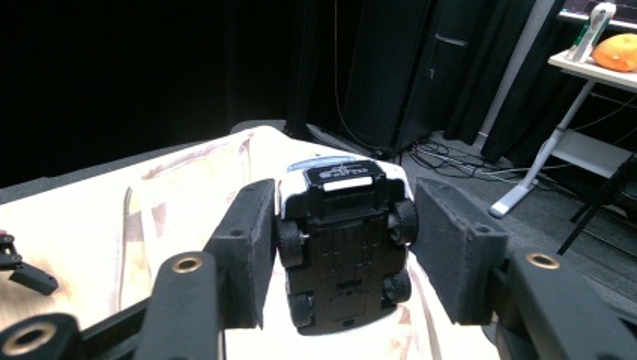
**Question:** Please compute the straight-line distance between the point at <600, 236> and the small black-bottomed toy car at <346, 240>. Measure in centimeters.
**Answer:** Roughly 194.6 centimeters

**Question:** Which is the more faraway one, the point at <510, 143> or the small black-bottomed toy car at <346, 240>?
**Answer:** The point at <510, 143>

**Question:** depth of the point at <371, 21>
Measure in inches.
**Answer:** Roughly 53.3 inches

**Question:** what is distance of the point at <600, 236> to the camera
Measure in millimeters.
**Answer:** Roughly 1512 millimeters

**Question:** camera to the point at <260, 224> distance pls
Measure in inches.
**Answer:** Roughly 3.1 inches

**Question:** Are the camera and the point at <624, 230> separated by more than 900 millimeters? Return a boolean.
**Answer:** True

